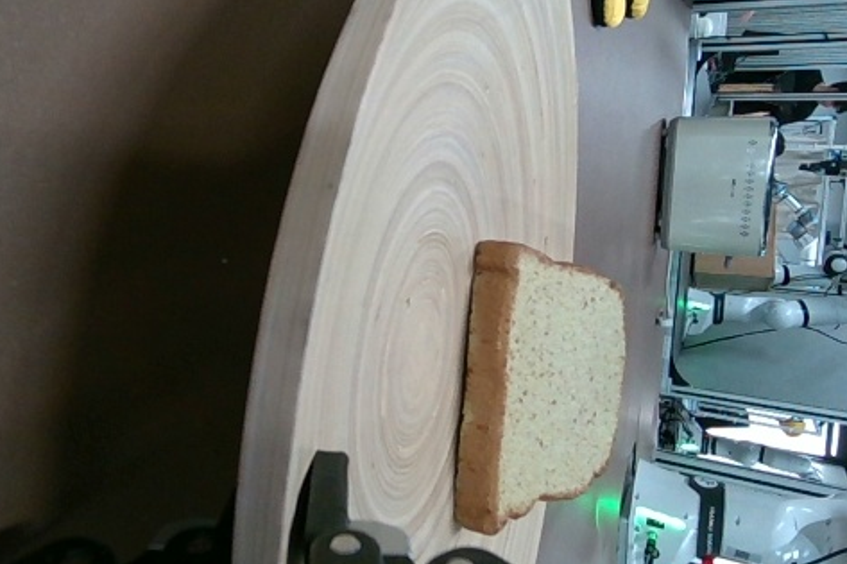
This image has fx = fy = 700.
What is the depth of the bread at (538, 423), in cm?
29.2
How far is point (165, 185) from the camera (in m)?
0.152
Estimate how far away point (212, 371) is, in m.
0.171
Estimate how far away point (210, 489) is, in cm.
17.4
